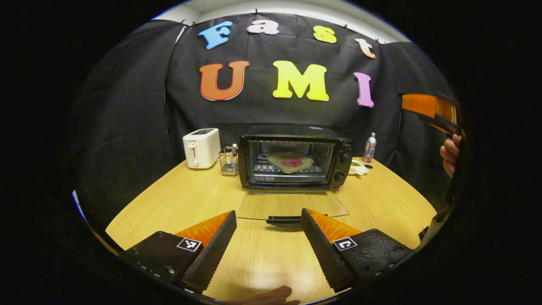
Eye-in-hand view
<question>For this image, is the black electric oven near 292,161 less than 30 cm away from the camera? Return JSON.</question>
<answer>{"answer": false}</answer>
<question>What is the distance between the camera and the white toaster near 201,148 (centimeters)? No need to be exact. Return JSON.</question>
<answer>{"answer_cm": 48}</answer>
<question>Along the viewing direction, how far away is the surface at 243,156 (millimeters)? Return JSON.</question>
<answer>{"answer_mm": 361}</answer>
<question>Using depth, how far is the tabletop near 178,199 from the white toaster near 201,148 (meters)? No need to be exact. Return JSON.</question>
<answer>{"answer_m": 0.24}</answer>
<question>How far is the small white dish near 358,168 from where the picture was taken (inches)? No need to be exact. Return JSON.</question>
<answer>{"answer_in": 20}</answer>
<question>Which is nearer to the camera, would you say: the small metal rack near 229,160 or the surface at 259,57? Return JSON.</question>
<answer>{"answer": "small metal rack near 229,160"}</answer>
